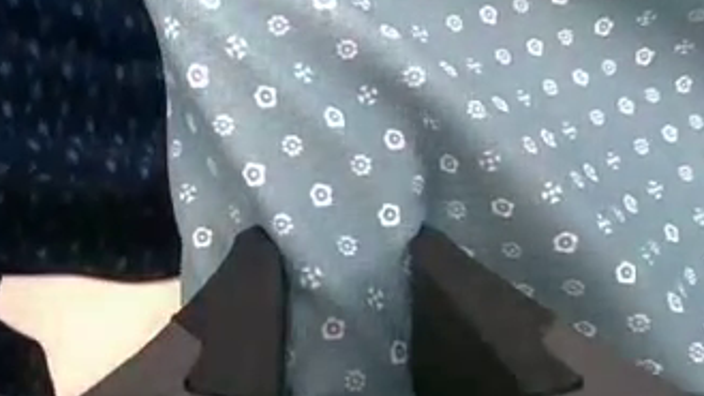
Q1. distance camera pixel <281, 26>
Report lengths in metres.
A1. It's roughly 0.108 metres from the lens.

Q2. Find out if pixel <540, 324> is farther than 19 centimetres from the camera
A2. no

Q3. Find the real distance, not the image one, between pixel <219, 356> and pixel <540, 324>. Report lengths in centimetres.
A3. Just about 3.4 centimetres.

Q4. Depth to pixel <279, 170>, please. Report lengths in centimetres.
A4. Depth: 10.2 centimetres.

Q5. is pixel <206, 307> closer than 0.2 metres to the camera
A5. yes

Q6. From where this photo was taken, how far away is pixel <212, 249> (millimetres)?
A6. 109 millimetres from the camera.

